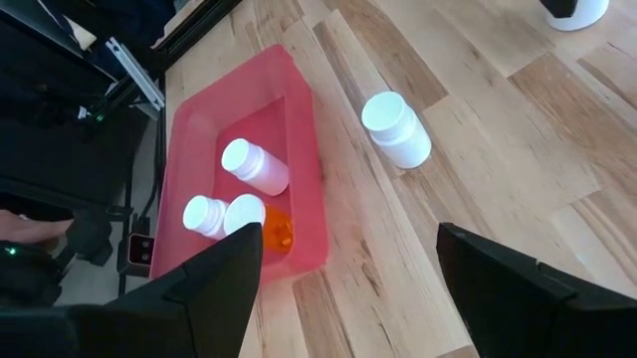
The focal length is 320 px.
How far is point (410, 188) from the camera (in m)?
0.290
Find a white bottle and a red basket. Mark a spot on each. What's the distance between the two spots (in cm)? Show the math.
White bottle: pixel (392, 123), depth ≈ 24.2 cm
Red basket: pixel (253, 107), depth ≈ 44.7 cm
Gap across the image ≈ 16.0 cm
Depth gap = 44.7 − 24.2 = 20.5 cm
Total distance = √(gap across the image² + depth gap²) = √(16.0² + 20.5²) = 26.0 cm
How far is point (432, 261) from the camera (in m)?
0.258
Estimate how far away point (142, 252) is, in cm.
40.9
